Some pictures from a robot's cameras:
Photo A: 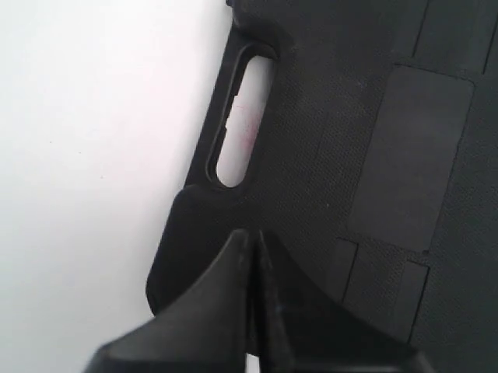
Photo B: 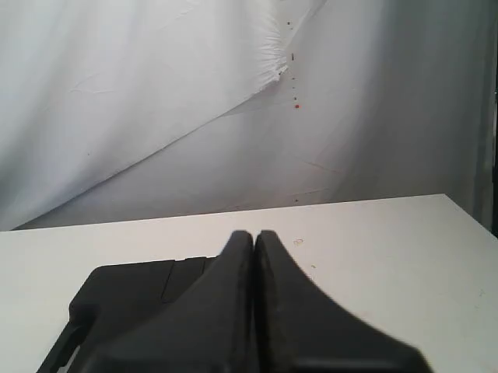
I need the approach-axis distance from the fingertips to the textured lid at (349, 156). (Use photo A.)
Roughly 0.11 m.

